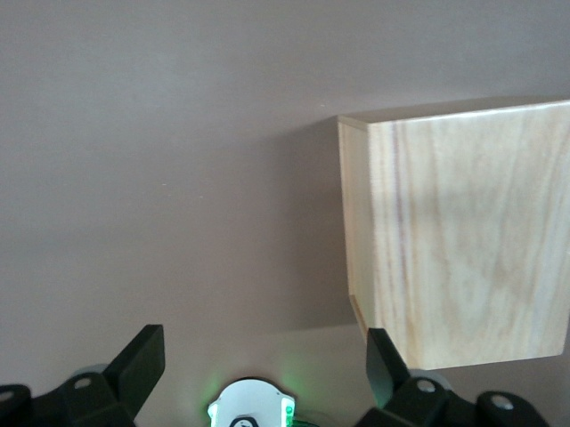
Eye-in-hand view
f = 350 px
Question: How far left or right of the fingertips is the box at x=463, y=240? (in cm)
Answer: 22.1 right

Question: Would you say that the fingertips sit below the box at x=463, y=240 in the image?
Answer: yes

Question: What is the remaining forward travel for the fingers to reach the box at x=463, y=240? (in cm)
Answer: 25.1

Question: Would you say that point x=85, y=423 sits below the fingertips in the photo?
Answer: yes

